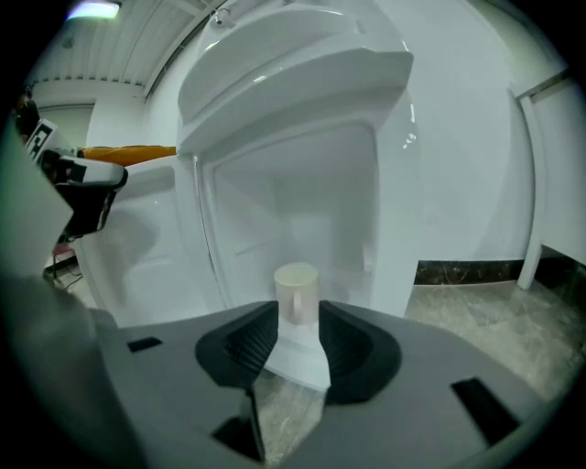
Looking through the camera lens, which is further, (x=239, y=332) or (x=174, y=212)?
(x=174, y=212)

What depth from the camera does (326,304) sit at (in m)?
0.098

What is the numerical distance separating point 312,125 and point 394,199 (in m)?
0.099

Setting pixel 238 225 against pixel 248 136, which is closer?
pixel 248 136

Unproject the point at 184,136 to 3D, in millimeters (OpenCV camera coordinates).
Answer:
(-147, -127, 130)

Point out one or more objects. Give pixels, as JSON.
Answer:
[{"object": "cup", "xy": [297, 292]}]

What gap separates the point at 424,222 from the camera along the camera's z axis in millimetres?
89

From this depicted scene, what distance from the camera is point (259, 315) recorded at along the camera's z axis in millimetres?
83

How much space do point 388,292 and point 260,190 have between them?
276mm

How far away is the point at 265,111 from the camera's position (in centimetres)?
11.2

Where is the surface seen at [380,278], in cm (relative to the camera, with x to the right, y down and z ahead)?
(8.1, 4.4, 11.8)

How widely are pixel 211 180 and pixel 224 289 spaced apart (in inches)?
7.68

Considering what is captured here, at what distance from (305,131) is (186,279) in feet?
0.980

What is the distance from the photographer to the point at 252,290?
0.270 metres

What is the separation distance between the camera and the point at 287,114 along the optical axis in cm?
11.3

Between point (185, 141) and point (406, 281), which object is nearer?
point (406, 281)

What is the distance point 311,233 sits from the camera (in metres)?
0.311

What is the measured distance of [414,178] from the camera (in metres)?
0.084
